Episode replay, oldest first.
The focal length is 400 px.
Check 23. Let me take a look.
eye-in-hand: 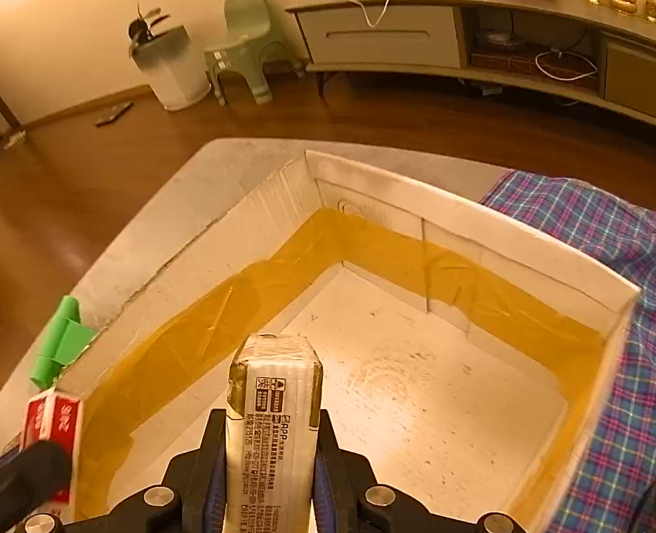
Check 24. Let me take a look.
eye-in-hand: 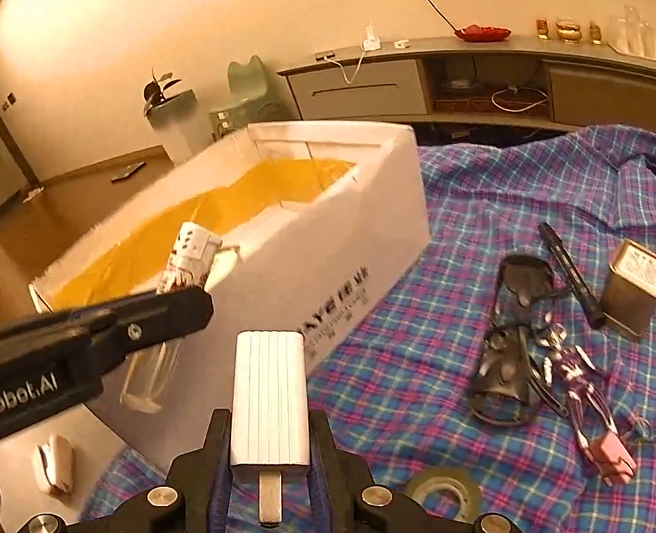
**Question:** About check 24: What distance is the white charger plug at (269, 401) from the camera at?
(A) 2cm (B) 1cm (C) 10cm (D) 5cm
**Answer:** (C)

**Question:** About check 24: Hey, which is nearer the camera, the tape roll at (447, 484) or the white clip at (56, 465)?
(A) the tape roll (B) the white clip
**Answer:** (A)

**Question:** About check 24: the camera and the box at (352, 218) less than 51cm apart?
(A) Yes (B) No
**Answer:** (A)

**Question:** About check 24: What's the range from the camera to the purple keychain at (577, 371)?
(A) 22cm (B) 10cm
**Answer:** (A)

